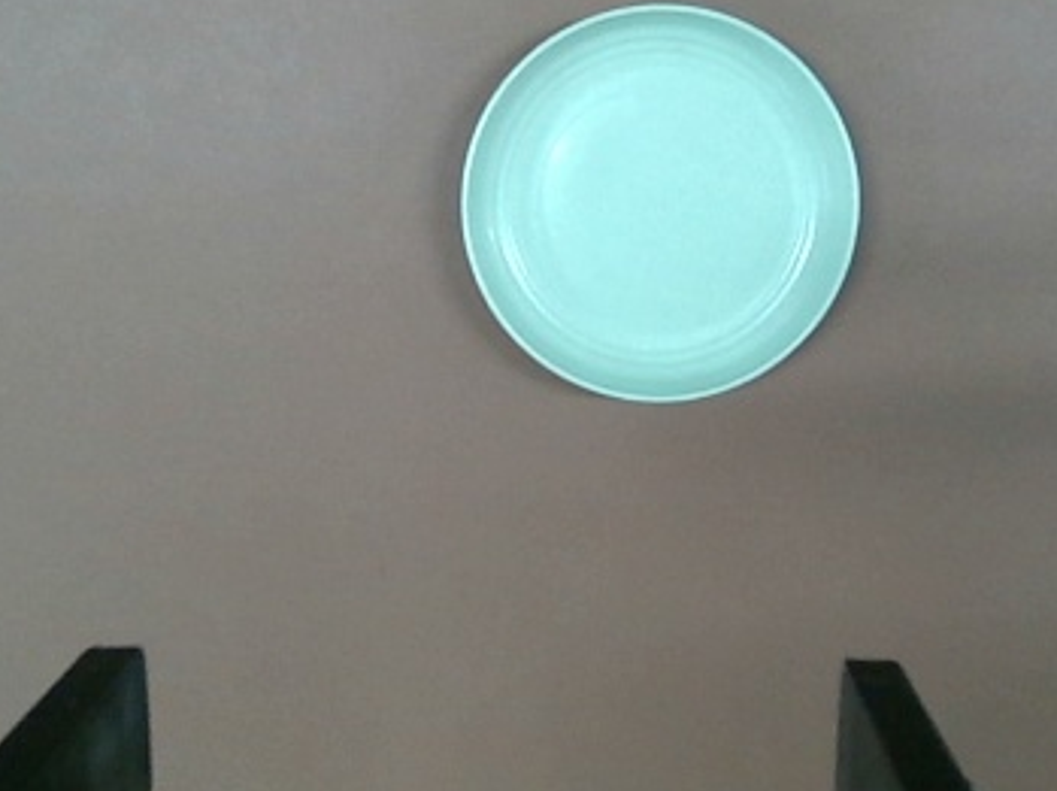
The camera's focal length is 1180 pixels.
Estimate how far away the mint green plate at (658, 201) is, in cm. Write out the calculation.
Real size ~ 19.8 cm
Edges: (661, 7), (661, 401)
Apparent size = 401 - 7 = 394 px
Depth = focal length * real size / apparent size = 1180 * 19.8 / 394 = 59.3 cm
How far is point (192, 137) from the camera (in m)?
0.608
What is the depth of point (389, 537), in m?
0.634
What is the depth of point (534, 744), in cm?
64.9
